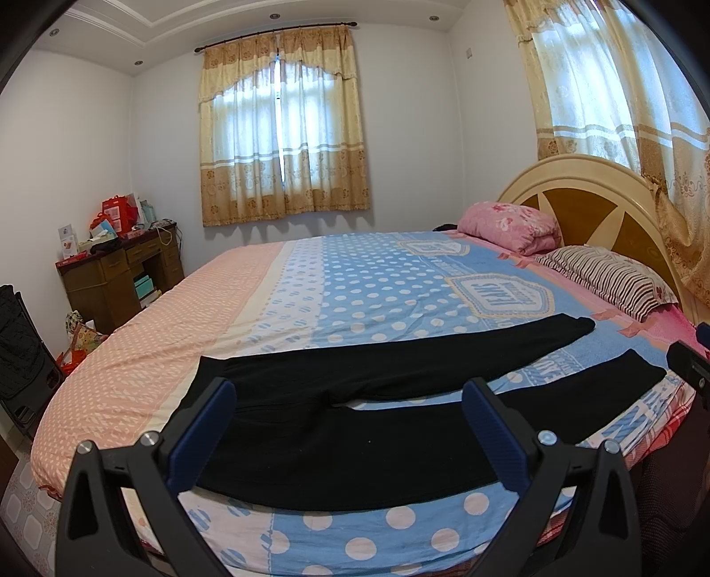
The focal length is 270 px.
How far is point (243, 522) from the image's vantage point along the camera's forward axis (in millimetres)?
208

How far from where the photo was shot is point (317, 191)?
86.68 inches

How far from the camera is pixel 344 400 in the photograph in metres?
0.38

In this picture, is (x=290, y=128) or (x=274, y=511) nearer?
(x=274, y=511)

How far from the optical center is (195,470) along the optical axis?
0.07m

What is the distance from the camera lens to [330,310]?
0.68 meters

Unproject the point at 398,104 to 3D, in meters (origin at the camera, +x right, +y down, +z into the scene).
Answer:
(0.470, -1.795, 1.941)

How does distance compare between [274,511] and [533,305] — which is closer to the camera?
[274,511]

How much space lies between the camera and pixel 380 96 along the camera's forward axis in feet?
6.27

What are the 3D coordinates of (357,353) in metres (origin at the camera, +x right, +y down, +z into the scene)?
(0.021, 0.093, 0.496)

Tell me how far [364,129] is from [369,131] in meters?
0.04

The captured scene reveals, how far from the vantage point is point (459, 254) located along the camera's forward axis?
109.2 centimetres

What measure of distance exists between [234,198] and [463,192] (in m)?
2.14

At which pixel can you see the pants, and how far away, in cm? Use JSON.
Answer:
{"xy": [355, 426], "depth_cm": 33.3}

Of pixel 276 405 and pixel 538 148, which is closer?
pixel 276 405

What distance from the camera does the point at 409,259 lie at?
1057 millimetres

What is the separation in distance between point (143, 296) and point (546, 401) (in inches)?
96.94

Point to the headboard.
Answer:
(590,208)

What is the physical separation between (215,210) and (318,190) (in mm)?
968
